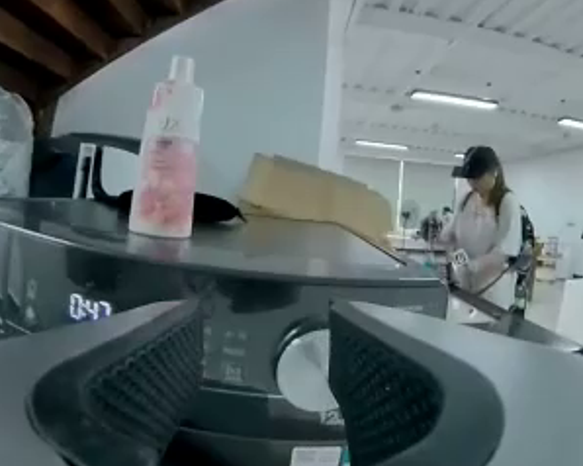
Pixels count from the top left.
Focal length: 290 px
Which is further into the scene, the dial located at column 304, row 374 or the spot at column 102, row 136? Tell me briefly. Looks like the spot at column 102, row 136.
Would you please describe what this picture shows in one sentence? A gripper's two dark jaws are in front of a dark appliance with a round silver knob and a lit display, with a bottle and a piece of cardboard on top and a person in a dark cap in the background.
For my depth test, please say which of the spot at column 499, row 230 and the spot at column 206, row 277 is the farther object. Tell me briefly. That would be the spot at column 499, row 230.
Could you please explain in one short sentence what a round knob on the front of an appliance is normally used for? It is normally turned to select or adjust the appliance's settings.
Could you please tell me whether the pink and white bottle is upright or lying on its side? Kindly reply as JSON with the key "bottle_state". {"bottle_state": "upright"}
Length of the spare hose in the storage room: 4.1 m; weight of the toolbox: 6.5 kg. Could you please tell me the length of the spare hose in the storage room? It is 4.1 m.
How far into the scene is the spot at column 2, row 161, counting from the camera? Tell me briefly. The camera is 53.6 cm from the spot at column 2, row 161.
